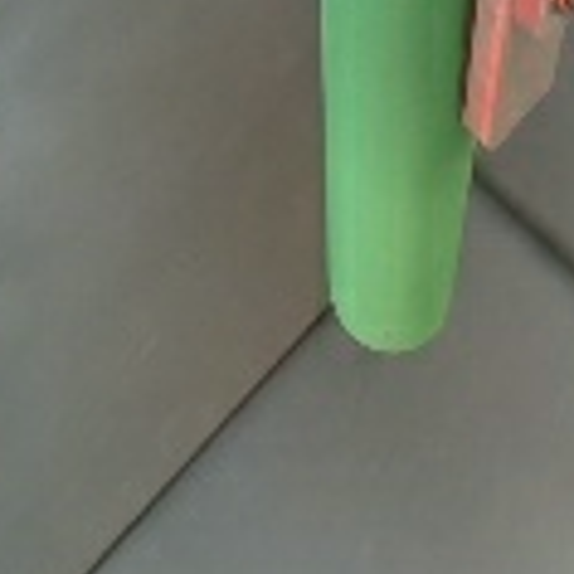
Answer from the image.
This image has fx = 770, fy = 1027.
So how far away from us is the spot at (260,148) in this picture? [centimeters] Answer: 41.7 centimeters
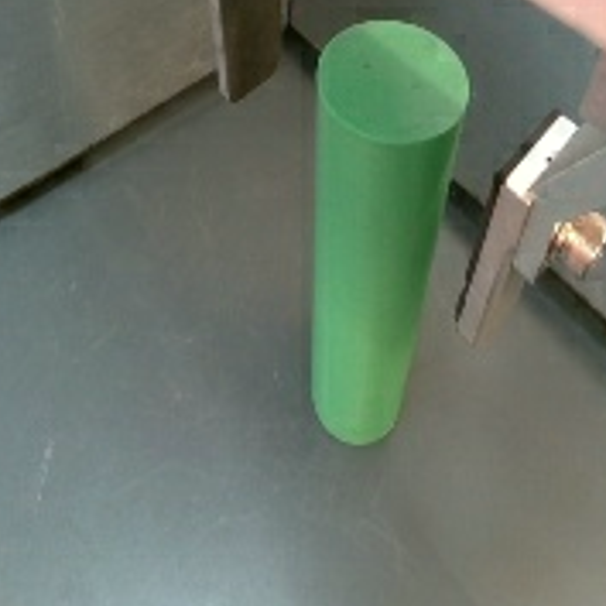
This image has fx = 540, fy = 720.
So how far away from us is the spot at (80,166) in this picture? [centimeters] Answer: 24.3 centimeters
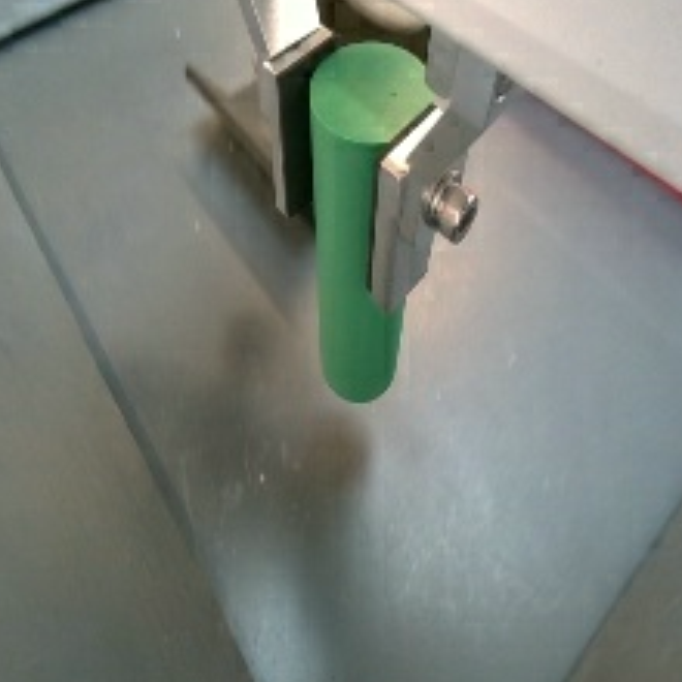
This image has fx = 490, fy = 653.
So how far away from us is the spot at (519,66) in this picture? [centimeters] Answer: 7.0 centimeters
